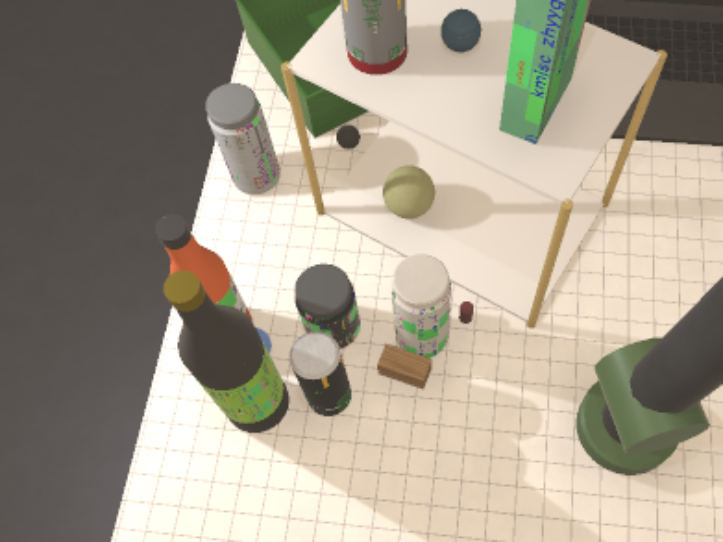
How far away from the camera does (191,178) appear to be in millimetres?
2025

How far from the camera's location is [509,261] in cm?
95.9

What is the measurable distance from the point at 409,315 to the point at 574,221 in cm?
30.6

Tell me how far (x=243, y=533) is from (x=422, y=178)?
470 mm

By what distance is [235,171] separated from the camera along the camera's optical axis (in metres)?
0.997

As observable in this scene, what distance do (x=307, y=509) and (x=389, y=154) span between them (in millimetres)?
484

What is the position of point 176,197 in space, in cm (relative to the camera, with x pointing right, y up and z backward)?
(-46.8, 18.6, -200.2)

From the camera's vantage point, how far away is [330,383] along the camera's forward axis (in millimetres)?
796

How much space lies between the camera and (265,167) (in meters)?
0.999

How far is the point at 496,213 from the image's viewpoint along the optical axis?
99.4cm

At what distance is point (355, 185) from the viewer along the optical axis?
1.031 m

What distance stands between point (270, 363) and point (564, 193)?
34.5 centimetres

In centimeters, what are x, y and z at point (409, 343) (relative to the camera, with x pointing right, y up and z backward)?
(5.5, -8.3, -87.4)

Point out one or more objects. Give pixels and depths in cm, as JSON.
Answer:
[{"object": "jar", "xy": [328, 304], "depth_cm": 84.0}, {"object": "bottle", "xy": [226, 356], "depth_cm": 71.1}, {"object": "can", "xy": [320, 372], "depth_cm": 77.3}, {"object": "ball", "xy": [409, 191], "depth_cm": 94.7}]

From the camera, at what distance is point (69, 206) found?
79.26 inches
